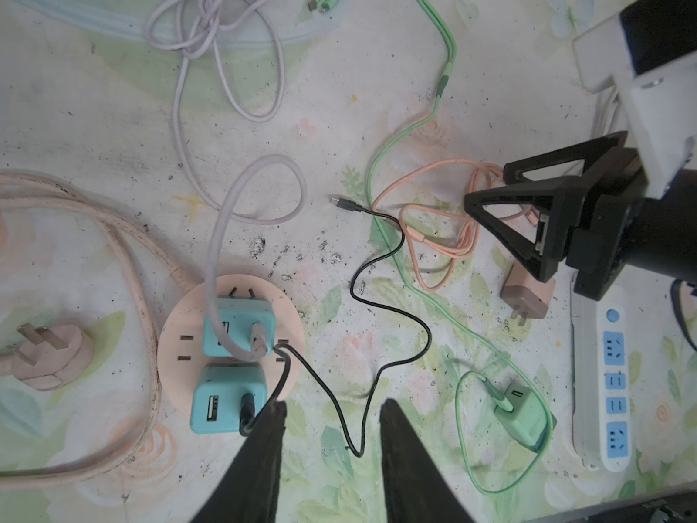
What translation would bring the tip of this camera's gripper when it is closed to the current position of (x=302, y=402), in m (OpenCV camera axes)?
(-0.034, 0.063, 0.155)

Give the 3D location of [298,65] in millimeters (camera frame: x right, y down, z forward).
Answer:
(-48, -173, 270)

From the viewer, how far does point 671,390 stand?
42.7 cm

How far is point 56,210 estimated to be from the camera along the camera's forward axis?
0.650 feet

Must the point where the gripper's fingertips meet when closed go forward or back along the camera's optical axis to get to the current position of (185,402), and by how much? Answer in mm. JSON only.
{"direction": "forward", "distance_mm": 110}

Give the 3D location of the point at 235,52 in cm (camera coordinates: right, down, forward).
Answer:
(-10.1, -17.4, 25.0)

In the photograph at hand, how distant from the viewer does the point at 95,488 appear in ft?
0.65

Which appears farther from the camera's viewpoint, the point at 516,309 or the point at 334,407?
the point at 516,309

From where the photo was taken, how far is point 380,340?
0.28 meters

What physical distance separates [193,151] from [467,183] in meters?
0.28

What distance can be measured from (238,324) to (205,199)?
11.6 centimetres

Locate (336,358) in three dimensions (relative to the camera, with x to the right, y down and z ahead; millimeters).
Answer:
(-12, 80, 264)

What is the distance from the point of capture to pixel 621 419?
1.130 feet

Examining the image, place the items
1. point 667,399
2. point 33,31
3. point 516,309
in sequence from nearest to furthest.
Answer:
point 33,31
point 516,309
point 667,399

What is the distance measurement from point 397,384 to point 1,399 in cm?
29.1

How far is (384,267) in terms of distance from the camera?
287 mm

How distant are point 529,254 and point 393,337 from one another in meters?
0.13

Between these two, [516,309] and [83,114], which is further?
[516,309]

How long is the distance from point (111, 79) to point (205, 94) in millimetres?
68

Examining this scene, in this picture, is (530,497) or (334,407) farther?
(530,497)

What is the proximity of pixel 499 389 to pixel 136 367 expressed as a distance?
1.116ft

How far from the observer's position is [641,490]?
15.39 inches

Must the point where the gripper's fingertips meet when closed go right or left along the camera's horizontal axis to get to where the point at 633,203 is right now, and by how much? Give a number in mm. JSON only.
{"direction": "right", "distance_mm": 152}

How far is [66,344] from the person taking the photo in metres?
0.18

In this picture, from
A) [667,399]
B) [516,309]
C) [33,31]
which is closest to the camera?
[33,31]

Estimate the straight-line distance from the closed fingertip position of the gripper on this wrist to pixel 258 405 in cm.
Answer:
9.2

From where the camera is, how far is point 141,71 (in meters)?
0.22
